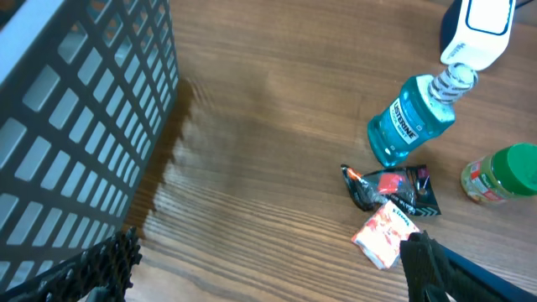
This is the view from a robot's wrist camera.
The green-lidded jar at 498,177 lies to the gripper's right.
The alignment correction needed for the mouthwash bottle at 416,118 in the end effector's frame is 17.3 cm to the right and 3.2 cm down.
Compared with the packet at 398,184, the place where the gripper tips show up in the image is lower.
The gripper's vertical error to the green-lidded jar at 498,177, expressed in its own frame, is 11.0 cm down.
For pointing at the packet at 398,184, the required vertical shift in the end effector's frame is down.
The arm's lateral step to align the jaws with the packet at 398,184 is 17.9 cm to the right.
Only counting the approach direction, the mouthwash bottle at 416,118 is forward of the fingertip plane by 23.2 cm.
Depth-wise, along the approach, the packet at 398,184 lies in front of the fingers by 24.8 cm.
